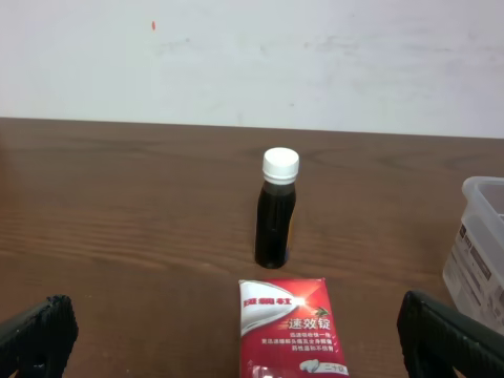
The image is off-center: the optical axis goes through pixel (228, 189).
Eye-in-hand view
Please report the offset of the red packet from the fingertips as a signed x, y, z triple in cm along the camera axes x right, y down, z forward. (4.2, 6.9, 12.9)
